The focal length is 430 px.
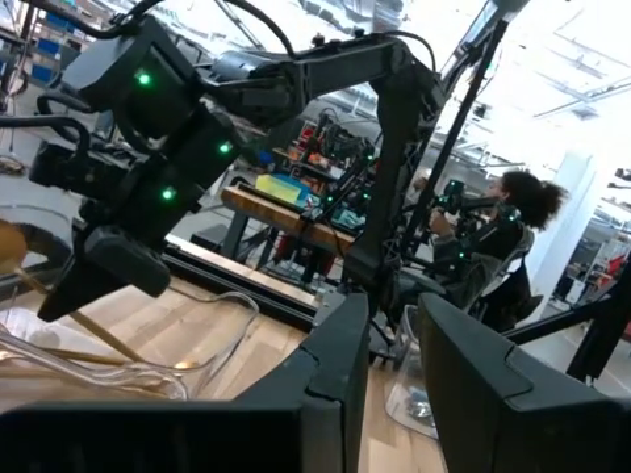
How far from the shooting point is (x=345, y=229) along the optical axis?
1.828m

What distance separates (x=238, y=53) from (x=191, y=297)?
1.194 ft

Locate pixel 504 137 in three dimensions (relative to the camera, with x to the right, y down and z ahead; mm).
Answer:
(2257, -1189, 4890)

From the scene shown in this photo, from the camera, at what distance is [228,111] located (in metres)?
0.375

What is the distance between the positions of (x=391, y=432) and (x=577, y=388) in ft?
1.569

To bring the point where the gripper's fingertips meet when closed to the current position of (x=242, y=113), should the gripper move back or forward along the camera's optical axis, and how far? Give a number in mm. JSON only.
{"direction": "forward", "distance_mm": 260}

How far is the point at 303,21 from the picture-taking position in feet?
16.539

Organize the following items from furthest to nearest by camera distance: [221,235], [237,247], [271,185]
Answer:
[221,235], [271,185], [237,247]

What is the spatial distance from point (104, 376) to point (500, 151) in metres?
5.268

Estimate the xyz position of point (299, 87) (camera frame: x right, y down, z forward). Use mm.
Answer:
(-15, -141, 406)

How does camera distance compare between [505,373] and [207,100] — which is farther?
[207,100]

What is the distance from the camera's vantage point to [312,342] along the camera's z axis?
0.076 m

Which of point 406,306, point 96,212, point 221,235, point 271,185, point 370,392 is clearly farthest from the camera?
point 221,235

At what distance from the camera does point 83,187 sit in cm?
33.7

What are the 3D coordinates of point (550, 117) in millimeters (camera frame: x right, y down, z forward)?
(2709, -1377, 4659)

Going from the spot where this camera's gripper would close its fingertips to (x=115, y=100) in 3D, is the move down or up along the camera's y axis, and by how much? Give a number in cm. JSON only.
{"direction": "up", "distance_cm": 11.5}

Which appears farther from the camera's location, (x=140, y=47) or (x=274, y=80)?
(x=274, y=80)

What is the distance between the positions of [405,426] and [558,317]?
12.06 inches

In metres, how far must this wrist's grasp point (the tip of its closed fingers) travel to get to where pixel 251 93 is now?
0.303

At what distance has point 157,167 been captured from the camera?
1.164ft

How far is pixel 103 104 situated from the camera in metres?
0.310

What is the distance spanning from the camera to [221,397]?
1.439 feet

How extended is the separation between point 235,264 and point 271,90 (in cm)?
49.7

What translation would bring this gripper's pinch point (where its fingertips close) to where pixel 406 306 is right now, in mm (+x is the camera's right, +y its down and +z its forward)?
(116, 85, 515)

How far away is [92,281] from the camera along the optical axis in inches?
13.98

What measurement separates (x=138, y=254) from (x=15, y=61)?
4.867 metres

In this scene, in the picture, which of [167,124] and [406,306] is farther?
[406,306]
